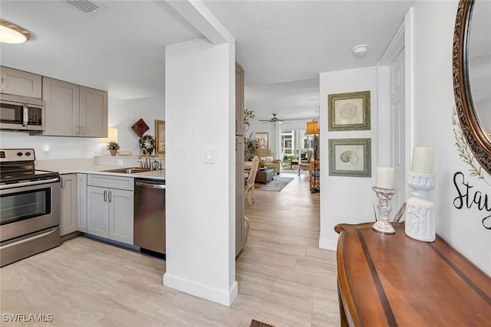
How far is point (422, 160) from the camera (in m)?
0.99
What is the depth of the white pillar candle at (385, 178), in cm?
112.3
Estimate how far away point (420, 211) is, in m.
0.97
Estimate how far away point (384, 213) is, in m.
1.11
